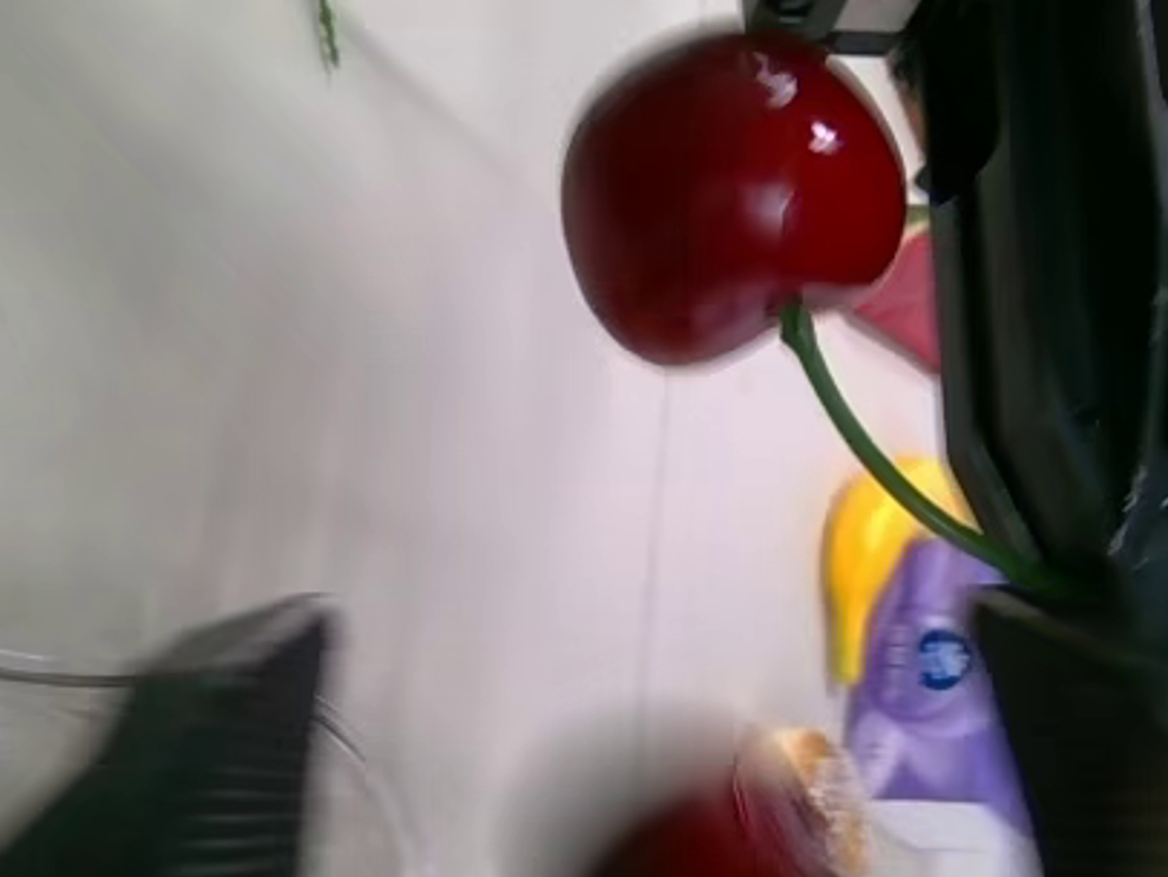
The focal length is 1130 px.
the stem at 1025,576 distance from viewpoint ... 10 cm
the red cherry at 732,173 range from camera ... 10 cm
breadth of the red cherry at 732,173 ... 3 cm
